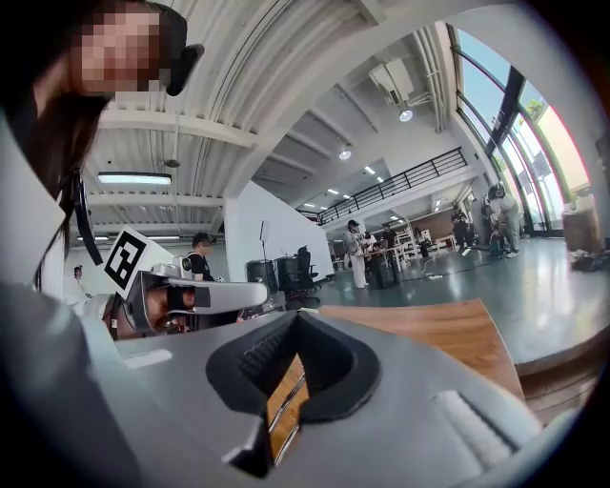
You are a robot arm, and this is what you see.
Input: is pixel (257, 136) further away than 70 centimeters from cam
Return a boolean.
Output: true
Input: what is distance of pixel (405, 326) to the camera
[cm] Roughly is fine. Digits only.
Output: 49
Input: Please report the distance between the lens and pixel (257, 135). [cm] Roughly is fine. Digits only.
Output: 164
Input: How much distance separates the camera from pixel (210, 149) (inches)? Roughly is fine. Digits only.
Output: 66
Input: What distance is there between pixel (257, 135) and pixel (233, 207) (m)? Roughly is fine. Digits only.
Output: 1.57
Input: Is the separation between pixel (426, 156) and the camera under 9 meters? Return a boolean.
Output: true
